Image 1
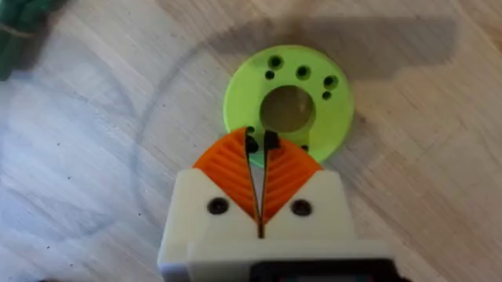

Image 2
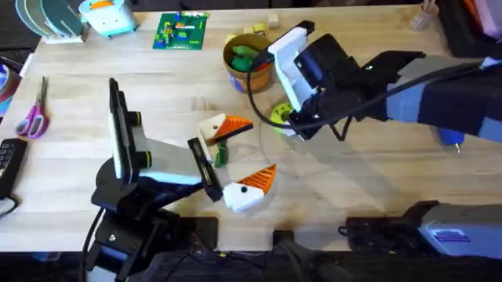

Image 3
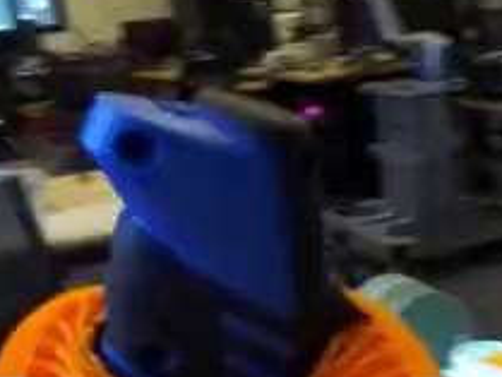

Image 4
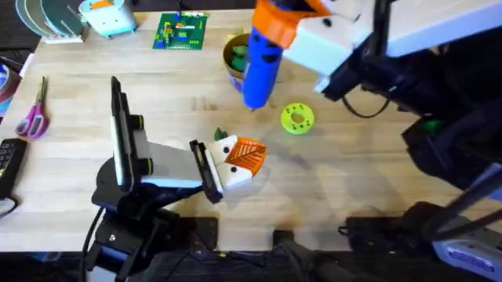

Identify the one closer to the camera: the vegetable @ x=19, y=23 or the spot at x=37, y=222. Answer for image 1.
Out of the vegetable @ x=19, y=23 and the spot at x=37, y=222, closest to the camera is the vegetable @ x=19, y=23.
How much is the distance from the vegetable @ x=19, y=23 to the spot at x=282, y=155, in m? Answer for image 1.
The direct distance between the vegetable @ x=19, y=23 and the spot at x=282, y=155 works out to 0.201 m.
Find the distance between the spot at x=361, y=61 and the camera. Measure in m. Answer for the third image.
In camera coordinates, the spot at x=361, y=61 has a depth of 4.039 m.
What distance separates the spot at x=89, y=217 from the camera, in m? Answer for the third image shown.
From where the picture was taken, the spot at x=89, y=217 is about 2.287 m away.
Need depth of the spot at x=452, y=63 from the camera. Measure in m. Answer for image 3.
The z-distance from the camera to the spot at x=452, y=63 is 3.737 m.
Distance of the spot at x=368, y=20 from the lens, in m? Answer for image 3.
The camera's distance to the spot at x=368, y=20 comes out to 4.135 m.
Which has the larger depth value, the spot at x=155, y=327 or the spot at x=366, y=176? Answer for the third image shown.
Comparing the spot at x=366, y=176 and the spot at x=155, y=327, the more distant object is the spot at x=366, y=176.
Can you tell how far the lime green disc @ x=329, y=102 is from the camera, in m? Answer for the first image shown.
The lime green disc @ x=329, y=102 lies at roughly 0.206 m from the camera.
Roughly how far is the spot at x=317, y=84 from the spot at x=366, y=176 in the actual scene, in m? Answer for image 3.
Measured point to point, the spot at x=317, y=84 and the spot at x=366, y=176 are 0.478 m apart.
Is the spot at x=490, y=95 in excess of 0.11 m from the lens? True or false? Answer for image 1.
True.
